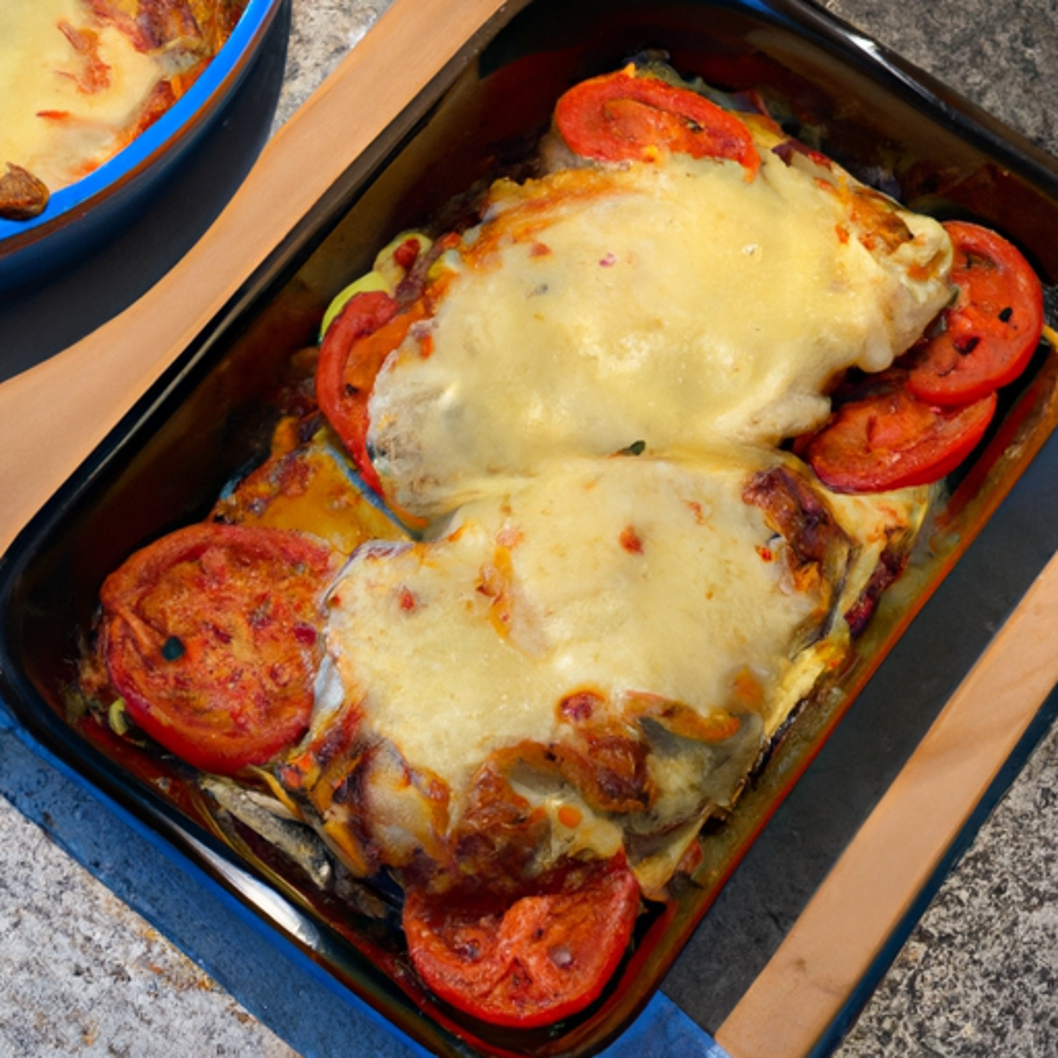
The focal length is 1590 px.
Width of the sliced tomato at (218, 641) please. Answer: 6.5 cm
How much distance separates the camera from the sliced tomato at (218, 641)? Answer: 42.5 cm
